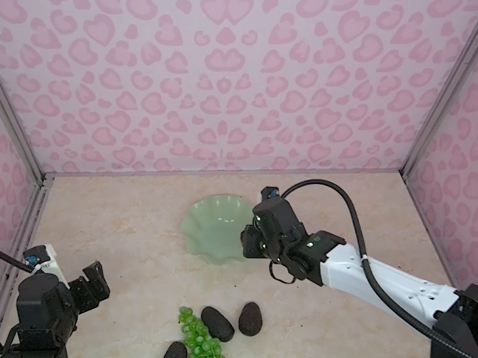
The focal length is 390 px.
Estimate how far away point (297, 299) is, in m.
0.954
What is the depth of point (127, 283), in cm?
99.4
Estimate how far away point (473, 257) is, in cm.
99.2
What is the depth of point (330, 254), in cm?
60.0
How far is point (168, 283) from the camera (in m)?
0.992
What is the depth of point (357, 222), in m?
0.634
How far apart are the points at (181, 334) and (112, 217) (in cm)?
41.1
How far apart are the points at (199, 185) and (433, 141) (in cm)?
70.3
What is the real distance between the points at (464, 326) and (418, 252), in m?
0.660
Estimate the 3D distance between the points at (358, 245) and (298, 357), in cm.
39.4
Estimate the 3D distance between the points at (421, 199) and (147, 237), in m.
0.857
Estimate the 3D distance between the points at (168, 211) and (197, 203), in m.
0.109
